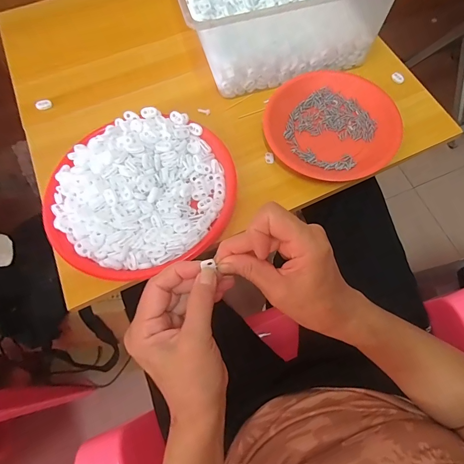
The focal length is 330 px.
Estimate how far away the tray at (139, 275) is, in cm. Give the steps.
Opposite edges: (41, 203), (235, 203)
True span ≈ 25.6 cm
Span in the image = 235 - 41 = 194 px
Distance from the camera = focal length × true span / span in the image = 330 × 25.6 / 194 = 43.5 cm
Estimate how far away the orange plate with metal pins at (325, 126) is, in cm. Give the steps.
Opposite edges: (262, 126), (403, 126)
True span ≈ 21.2 cm
Span in the image = 403 - 262 = 141 px
Distance from the camera = focal length × true span / span in the image = 330 × 21.2 / 141 = 49.6 cm
